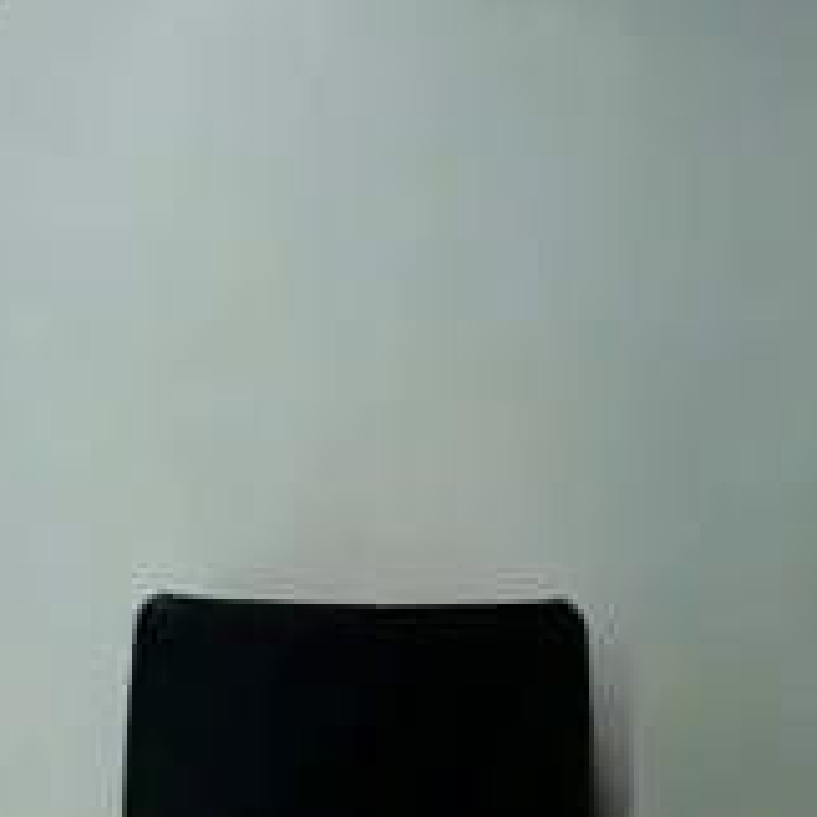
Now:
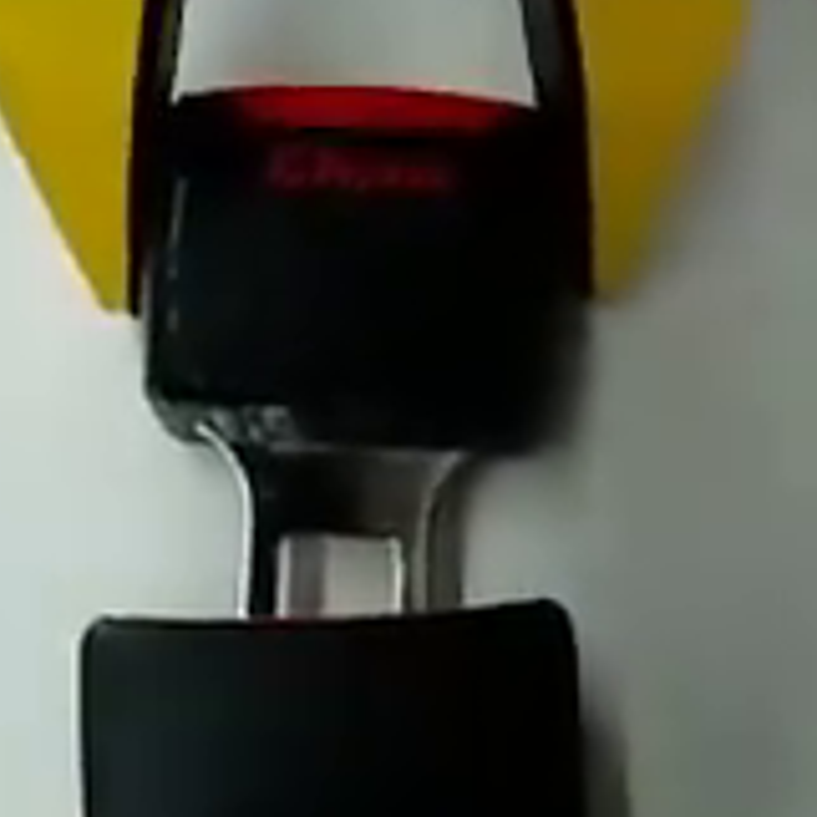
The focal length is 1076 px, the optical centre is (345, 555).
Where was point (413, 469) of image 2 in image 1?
moved
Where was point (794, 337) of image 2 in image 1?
out of view
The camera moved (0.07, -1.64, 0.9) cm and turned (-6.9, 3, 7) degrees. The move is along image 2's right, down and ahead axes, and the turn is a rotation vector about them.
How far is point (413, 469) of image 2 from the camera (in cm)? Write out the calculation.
In image 1: it moved, so can't triangulate
Estimated depth ~ 13.0 cm
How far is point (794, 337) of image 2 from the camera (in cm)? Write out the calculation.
In image 1: out of view, so can't triangulate
Estimated depth ~ 14.2 cm
